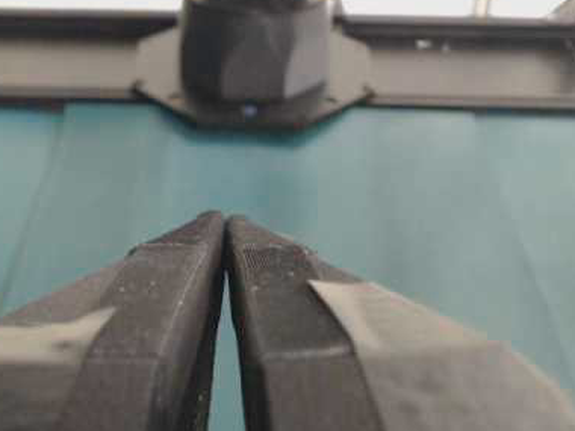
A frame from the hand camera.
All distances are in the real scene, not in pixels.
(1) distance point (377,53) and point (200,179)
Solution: roughly 253 millimetres
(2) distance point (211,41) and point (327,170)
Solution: roughly 132 millimetres
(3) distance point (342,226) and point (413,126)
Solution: roughly 147 millimetres
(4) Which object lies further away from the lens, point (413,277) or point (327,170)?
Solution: point (327,170)
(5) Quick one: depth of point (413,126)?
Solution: roughly 715 millimetres
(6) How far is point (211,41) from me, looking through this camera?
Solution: roughly 695 millimetres
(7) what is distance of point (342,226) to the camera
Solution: roughly 601 millimetres
